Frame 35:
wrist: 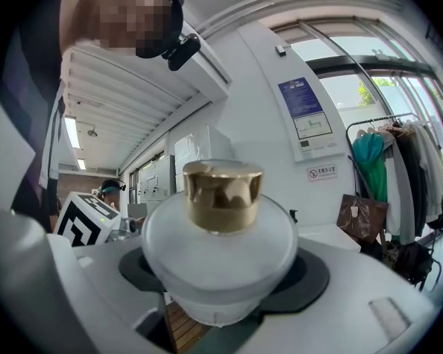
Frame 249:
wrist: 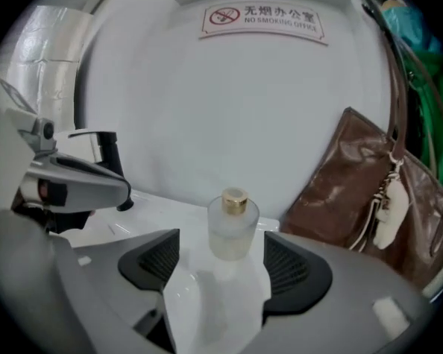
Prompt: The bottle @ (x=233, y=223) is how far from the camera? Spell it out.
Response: Thirteen centimetres.

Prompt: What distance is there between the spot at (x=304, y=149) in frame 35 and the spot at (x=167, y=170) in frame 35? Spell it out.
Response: One hundred twenty-one centimetres.

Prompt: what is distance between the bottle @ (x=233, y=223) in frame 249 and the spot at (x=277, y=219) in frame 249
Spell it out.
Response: Fifteen centimetres.

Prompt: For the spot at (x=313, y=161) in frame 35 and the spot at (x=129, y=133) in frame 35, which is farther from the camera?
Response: The spot at (x=129, y=133) in frame 35.

